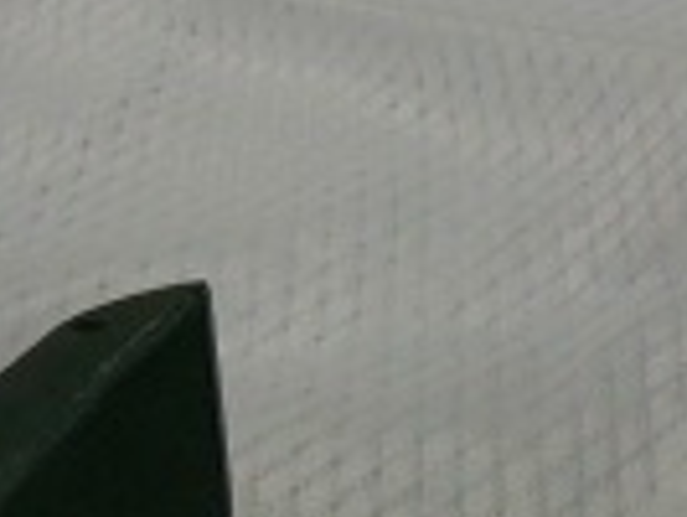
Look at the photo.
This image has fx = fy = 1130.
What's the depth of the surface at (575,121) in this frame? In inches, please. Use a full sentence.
The distance between the lens and the surface at (575,121) is 8.8 in.
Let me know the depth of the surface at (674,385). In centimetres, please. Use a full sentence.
The surface at (674,385) appears at a camera distance of 17.7 cm.
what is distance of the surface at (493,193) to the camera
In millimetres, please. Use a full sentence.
The surface at (493,193) has a depth from the camera of 213 mm.
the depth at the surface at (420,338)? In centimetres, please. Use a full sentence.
From the viewpoint of this photo, the surface at (420,338) is 19.4 cm away.
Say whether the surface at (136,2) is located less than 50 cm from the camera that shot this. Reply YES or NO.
YES
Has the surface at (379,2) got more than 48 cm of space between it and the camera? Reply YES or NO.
NO
